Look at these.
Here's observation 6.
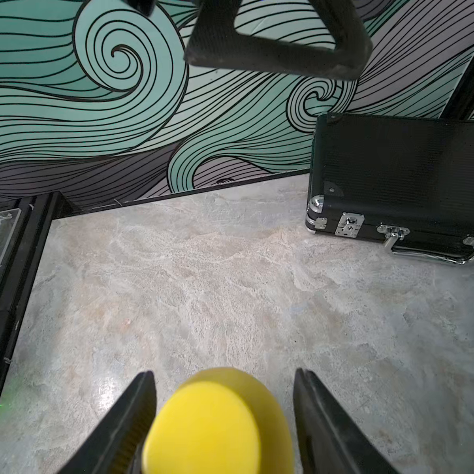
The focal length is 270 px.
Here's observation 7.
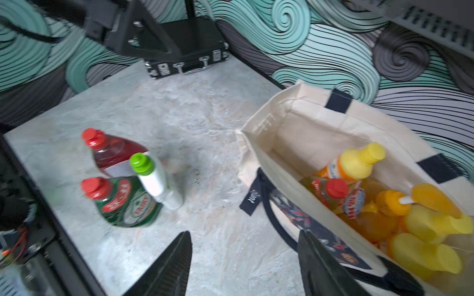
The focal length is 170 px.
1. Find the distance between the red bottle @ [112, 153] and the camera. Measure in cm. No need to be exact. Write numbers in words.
thirty centimetres
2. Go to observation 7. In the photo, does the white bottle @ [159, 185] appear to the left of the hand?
yes
